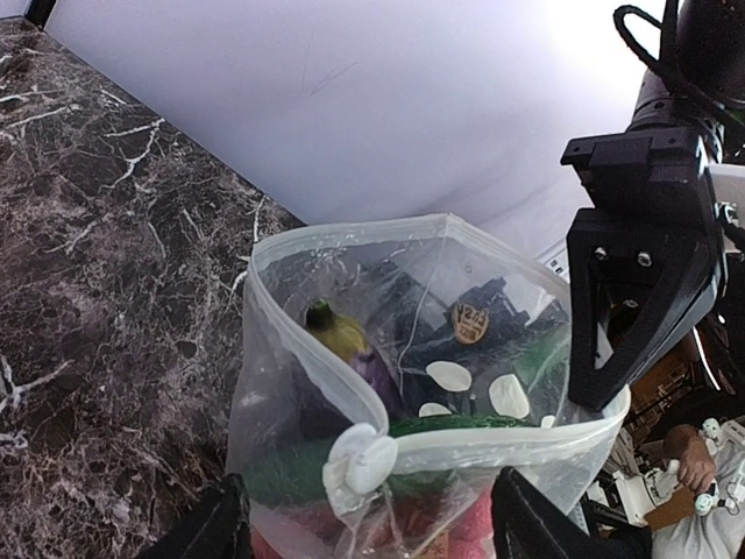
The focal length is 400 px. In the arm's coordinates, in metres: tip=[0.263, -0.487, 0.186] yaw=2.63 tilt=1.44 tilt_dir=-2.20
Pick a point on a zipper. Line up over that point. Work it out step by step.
Zipper: pixel (512, 434)
Where the gripper would land: below the picture
Offset right in the picture ≈ 0.023 m
Offset up in the picture ≈ 0.010 m
Picture right, in the arm's axes = (cos(yaw), sin(yaw)) = (cos(2.63), sin(2.63)) = (-0.872, 0.490)
Picture up, in the arm's axes = (-sin(yaw), cos(yaw)) = (-0.490, -0.872)
Move = offset right × picture right + offset up × picture up = 0.023 × (-0.872, 0.490) + 0.010 × (-0.490, -0.872) = (-0.025, 0.003) m
New position = tip + move = (0.263, -0.487) + (-0.025, 0.003) = (0.238, -0.484) m
Distance to move = √((-0.025)² + 0.003²) = 0.025 m
Lined up before the move (within 0.02 m)? 0.025 ≥ 0.02, so no
